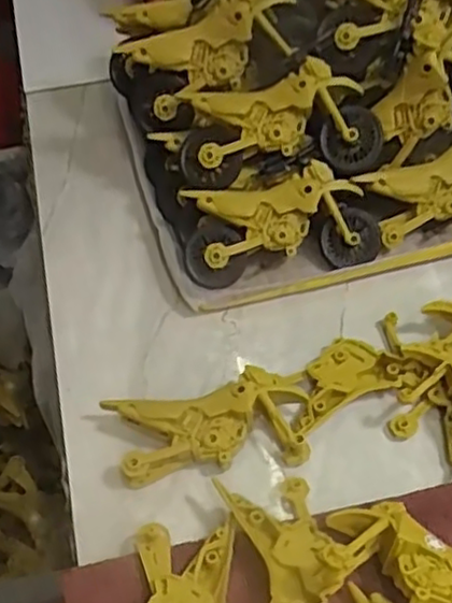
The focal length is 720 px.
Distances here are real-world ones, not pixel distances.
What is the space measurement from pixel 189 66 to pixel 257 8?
0.049 metres

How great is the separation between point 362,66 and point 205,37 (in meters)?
0.093

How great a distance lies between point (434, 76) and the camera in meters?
0.421

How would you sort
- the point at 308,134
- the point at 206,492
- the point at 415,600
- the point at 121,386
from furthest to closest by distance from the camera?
the point at 308,134, the point at 121,386, the point at 206,492, the point at 415,600

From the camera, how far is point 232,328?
1.401 feet

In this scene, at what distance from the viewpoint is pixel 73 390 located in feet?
1.314

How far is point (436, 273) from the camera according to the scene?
447mm

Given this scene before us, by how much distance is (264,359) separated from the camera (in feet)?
1.337

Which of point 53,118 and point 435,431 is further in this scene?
point 53,118

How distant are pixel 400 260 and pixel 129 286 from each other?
0.542ft

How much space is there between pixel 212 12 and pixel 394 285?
0.622ft

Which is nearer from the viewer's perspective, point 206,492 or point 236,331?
point 206,492

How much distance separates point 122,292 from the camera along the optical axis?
0.444 m

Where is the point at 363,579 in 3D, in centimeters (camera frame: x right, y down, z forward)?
(6.3, 12.7, 31.1)

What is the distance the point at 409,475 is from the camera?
357 millimetres

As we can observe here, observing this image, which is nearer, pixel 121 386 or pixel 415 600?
pixel 415 600

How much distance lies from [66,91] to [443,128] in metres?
0.289

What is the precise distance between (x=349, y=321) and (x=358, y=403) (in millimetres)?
60

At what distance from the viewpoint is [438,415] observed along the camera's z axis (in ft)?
1.238

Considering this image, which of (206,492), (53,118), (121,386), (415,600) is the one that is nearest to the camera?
(415,600)

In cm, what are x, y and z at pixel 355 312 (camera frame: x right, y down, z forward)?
(7.8, 0.7, 43.2)

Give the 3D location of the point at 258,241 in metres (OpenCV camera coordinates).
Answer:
(0.020, -0.034, 0.436)

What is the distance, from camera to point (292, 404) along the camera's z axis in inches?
15.10
